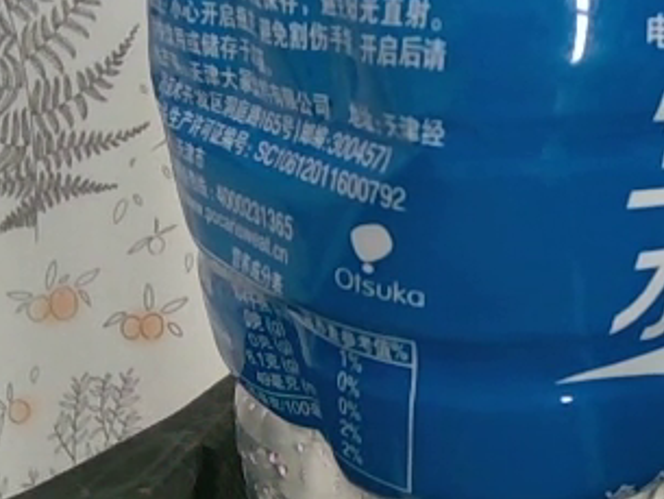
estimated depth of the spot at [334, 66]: 0.061 m
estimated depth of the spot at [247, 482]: 0.109 m
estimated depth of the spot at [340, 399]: 0.073 m
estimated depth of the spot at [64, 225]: 0.353 m
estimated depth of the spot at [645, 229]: 0.059 m
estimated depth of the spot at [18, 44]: 0.376 m
